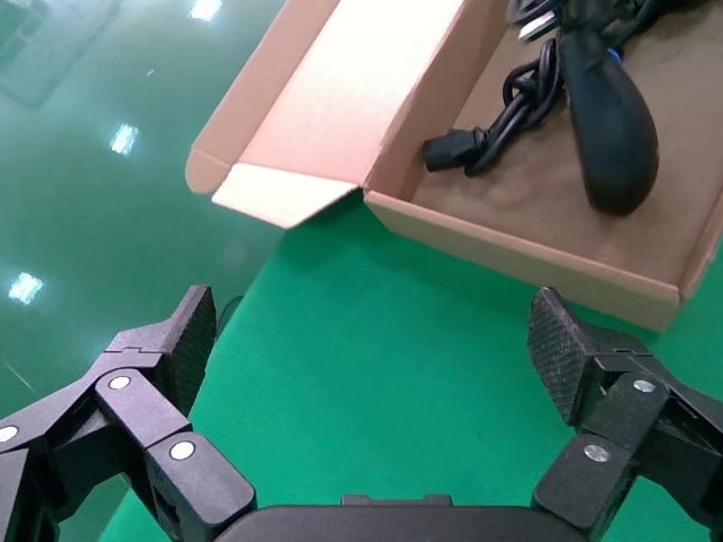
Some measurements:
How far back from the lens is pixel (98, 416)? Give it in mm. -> about 99 mm
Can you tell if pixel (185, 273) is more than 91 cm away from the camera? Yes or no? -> no
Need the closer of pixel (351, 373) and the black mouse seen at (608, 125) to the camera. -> the black mouse seen at (608, 125)
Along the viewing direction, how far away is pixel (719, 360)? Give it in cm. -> about 25 cm
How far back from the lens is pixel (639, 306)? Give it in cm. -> about 24 cm
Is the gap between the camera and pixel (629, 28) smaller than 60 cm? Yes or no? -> yes
